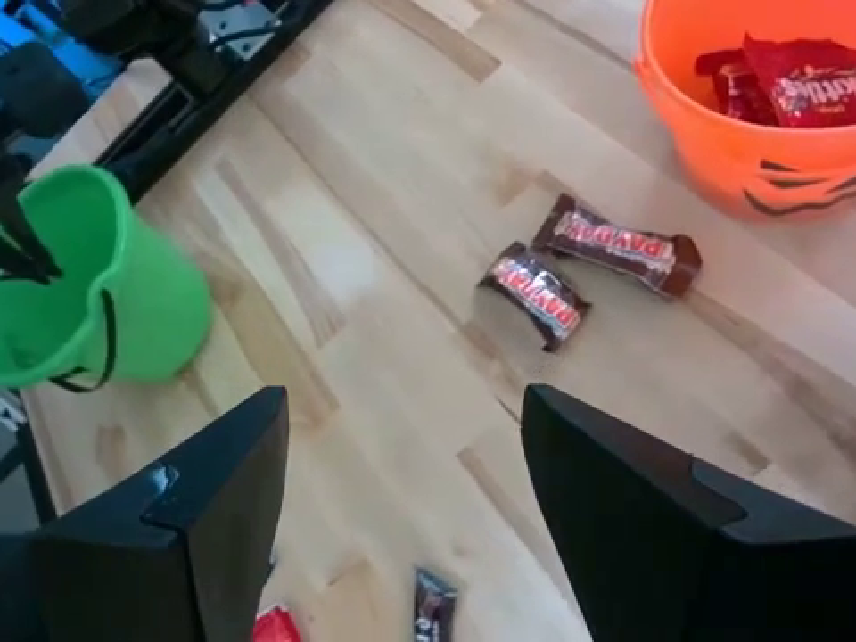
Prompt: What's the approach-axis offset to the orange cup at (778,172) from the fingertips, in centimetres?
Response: Close to 17.9 centimetres.

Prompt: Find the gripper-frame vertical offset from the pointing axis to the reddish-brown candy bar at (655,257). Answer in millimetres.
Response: Move 29 millimetres down.

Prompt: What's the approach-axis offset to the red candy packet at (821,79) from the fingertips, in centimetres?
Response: Close to 23.9 centimetres.

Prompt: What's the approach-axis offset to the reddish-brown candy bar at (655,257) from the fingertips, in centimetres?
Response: Close to 23.1 centimetres.

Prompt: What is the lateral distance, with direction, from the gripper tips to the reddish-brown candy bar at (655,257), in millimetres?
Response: 157 millimetres to the right, roughly.

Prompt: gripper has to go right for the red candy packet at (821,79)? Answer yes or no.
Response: Yes.

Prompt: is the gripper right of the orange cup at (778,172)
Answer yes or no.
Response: No.

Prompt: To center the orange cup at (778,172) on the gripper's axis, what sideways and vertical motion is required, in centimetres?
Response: Shift 18.1 centimetres to the right and 2.6 centimetres up.

